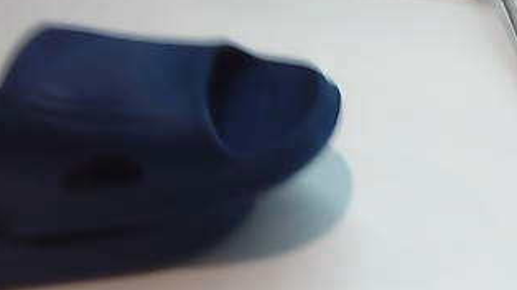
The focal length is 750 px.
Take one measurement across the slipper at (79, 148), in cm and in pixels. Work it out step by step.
True size: about 12.1 cm
Edge pixels: (64, 28), (96, 274)
Size in the image = sqrt((96 - 64)^2 + (274 - 28)^2) = 248 px
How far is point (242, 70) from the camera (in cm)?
39.0
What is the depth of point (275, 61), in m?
0.39
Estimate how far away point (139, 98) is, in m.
0.33
